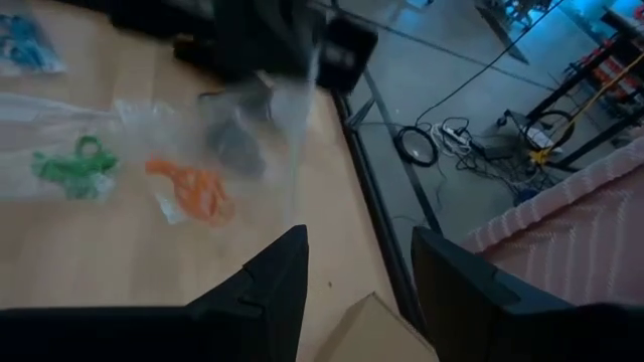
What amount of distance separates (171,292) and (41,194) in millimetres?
155

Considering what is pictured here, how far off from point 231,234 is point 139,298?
0.11 m

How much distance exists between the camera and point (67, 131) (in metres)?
0.36

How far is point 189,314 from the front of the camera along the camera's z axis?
0.04 m

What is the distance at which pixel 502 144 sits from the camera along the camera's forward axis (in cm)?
241.5

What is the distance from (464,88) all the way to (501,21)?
247.4 cm

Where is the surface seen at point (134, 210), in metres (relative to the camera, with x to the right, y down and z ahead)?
(-0.201, 0.030, 0.343)

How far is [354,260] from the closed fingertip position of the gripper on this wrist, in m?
0.33

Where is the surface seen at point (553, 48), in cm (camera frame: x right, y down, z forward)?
(312.4, -182.6, 442.9)

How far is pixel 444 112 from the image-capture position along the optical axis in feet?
7.80

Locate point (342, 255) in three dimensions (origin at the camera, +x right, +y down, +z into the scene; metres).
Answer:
(0.023, 0.096, 0.426)

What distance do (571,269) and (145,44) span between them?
987 mm

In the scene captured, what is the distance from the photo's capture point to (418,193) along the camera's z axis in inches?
67.85

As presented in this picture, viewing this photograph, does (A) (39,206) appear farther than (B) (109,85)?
No

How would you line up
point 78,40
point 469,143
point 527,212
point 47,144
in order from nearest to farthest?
point 47,144 < point 78,40 < point 527,212 < point 469,143

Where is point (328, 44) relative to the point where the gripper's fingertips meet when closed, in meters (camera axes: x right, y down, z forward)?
(-0.008, -0.132, 0.160)

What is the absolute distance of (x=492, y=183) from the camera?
2.09 metres

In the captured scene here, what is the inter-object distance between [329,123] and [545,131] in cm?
259.0

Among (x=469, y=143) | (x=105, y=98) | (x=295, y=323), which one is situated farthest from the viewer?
(x=469, y=143)

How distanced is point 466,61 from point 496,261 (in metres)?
2.79

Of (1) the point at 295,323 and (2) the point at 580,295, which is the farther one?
(2) the point at 580,295

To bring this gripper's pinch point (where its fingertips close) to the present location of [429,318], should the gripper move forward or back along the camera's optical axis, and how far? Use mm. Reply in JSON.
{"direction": "back", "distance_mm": 21}

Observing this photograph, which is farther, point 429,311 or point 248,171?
point 248,171

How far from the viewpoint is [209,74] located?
0.51 metres

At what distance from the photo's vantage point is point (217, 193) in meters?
0.40

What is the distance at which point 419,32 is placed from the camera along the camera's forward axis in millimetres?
3086

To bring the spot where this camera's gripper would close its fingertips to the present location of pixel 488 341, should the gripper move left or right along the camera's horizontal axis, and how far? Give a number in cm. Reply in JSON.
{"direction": "right", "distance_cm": 2.0}
